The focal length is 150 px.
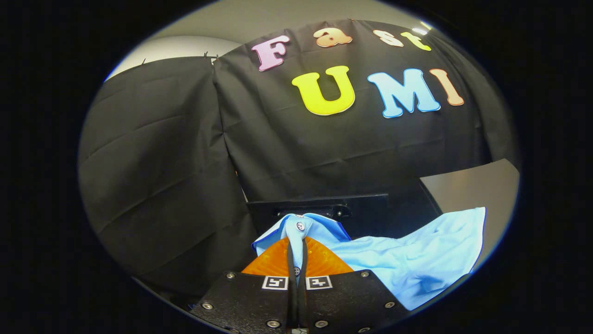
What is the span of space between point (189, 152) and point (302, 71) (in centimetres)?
79.8

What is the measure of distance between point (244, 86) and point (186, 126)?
1.477ft

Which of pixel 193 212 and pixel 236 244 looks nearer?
pixel 193 212

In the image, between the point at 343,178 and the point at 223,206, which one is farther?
the point at 343,178

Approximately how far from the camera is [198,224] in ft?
1.895

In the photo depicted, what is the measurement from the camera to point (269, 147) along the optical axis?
0.810m

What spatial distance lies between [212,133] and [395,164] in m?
1.029

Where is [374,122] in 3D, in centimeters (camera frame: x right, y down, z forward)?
(38.2, -30.2, 68.0)

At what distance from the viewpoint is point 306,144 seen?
0.797 m

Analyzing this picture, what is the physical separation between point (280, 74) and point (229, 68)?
1.377ft

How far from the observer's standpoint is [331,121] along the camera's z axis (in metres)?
0.742

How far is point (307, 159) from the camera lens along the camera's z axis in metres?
0.813

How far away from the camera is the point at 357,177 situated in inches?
31.03

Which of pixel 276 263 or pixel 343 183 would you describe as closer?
pixel 276 263

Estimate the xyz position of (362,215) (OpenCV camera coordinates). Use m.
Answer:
(0.128, 0.100, 0.284)

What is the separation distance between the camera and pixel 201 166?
654 millimetres

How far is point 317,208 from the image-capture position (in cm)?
32.0

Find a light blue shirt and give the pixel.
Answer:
(417, 260)
